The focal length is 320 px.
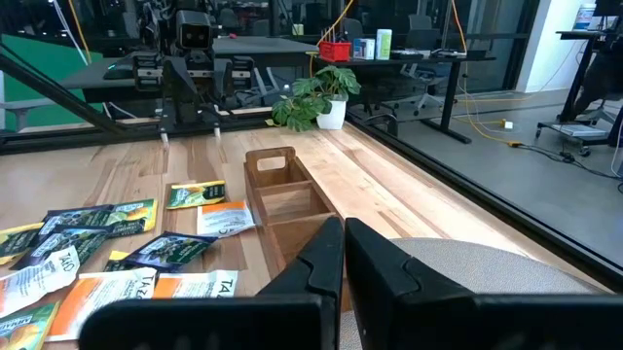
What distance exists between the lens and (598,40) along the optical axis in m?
2.623

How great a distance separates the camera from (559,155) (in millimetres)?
2738

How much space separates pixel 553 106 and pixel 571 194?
2.521 metres

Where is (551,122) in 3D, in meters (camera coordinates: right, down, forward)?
(2.492, -0.576, 3.338)

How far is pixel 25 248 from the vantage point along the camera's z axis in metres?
0.325

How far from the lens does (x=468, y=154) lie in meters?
2.799

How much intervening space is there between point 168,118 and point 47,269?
1.476 feet

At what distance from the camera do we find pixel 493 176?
2.404 meters

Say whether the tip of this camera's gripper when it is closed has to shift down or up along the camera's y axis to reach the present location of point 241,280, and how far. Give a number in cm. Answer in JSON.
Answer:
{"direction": "down", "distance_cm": 8.0}

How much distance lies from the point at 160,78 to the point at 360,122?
1.340 feet

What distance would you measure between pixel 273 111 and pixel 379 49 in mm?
1997

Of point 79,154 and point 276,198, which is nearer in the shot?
point 276,198

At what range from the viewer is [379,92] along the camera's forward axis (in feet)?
10.537

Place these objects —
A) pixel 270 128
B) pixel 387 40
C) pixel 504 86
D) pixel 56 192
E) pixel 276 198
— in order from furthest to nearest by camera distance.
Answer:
pixel 504 86, pixel 387 40, pixel 270 128, pixel 56 192, pixel 276 198

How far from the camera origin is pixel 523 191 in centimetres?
220.4

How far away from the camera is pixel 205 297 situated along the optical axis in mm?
280

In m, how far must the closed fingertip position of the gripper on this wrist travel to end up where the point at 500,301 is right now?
0.075

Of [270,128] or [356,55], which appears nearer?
[270,128]

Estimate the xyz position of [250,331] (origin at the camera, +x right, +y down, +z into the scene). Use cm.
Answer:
(-0.8, 1.8, 3.6)

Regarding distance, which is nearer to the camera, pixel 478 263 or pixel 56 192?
pixel 478 263

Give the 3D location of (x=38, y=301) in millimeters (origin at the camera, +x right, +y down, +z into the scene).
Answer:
(-238, 108, 268)

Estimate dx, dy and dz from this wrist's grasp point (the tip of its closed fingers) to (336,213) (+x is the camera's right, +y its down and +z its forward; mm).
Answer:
(9, 19, 211)

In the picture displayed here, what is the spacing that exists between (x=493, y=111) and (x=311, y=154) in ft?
13.043

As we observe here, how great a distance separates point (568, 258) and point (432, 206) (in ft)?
0.503

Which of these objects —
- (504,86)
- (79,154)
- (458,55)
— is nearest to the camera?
(79,154)

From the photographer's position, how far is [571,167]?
100.61 inches

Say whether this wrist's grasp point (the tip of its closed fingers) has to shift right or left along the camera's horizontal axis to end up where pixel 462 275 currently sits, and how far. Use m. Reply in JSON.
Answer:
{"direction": "right", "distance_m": 0.133}
